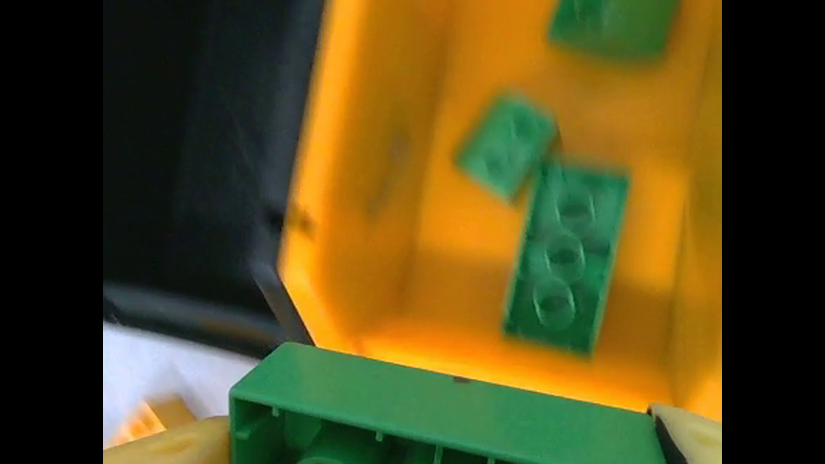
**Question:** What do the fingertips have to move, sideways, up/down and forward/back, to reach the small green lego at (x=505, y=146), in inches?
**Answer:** Right: 1.0 inches; up: 0.6 inches; forward: 4.6 inches.

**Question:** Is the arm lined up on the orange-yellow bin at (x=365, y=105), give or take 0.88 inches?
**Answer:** No.

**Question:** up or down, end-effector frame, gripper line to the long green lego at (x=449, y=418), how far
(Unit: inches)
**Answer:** Up: 0.5 inches.

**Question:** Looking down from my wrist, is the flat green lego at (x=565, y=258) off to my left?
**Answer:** No.

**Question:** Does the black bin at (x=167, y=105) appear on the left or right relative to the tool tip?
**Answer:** Left.

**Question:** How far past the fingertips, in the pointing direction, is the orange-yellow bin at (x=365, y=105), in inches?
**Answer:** Approx. 3.9 inches.

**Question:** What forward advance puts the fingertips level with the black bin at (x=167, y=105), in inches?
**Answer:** Approx. 7.1 inches.

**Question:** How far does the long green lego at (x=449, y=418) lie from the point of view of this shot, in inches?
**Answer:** Approx. 3.2 inches.

